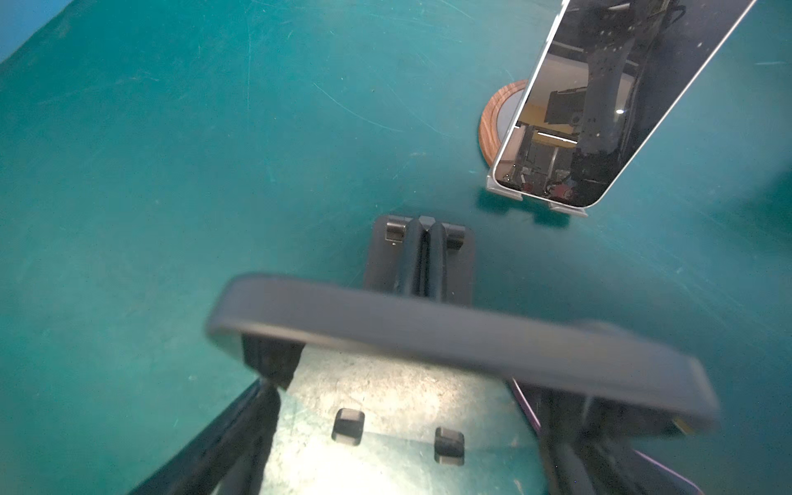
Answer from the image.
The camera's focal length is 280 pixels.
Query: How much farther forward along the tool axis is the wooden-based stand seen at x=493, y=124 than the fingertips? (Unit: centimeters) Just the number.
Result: 14.4
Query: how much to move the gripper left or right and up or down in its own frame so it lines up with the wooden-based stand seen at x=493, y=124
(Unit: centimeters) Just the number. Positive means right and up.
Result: (6.7, 6.8)
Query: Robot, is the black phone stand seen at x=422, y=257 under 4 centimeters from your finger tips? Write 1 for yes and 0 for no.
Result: 0
